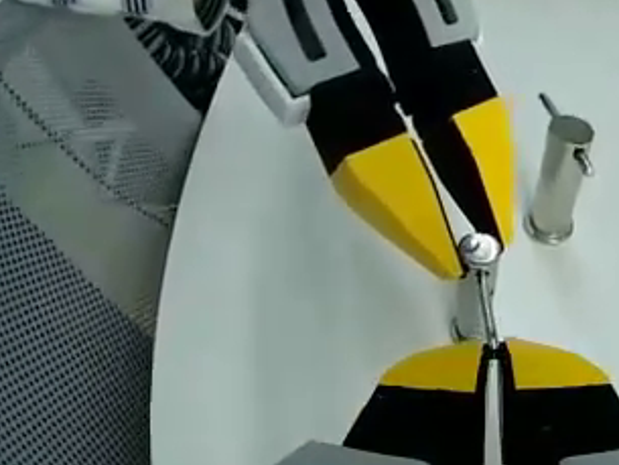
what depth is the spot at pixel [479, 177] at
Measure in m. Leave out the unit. 0.122
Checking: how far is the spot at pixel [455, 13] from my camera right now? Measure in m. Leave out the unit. 0.124
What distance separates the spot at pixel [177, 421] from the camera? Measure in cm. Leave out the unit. 18.2
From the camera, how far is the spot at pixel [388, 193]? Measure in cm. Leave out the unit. 11.4
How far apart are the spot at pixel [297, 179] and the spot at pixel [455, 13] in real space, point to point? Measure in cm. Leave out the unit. 15.1
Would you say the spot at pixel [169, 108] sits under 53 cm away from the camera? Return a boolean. true
